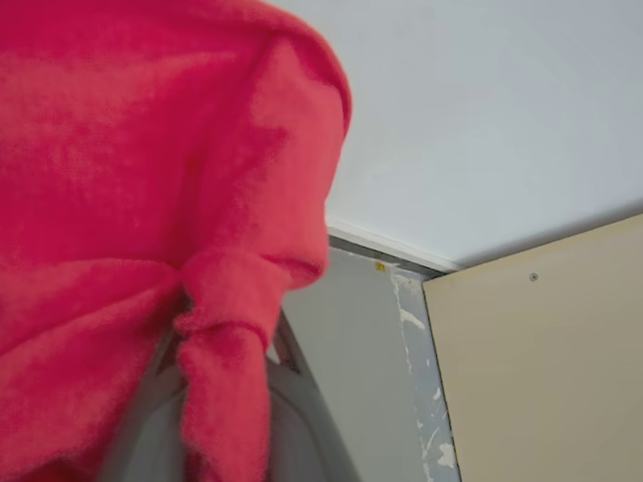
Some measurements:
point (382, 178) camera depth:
59.7 cm
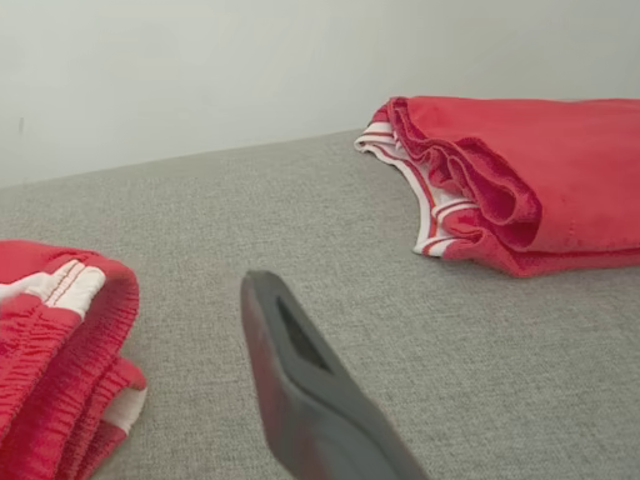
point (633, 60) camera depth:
67.8 cm
